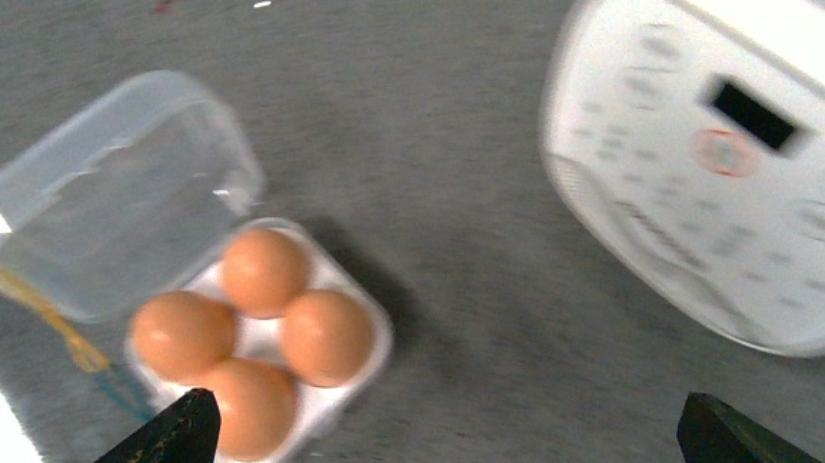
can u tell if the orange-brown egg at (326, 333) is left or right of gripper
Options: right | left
left

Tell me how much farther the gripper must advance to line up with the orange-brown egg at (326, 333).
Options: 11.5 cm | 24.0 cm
11.5 cm

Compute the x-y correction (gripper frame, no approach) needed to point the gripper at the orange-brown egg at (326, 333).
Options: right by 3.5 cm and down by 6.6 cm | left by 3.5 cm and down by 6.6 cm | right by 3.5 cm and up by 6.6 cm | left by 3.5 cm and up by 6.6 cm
left by 3.5 cm and down by 6.6 cm

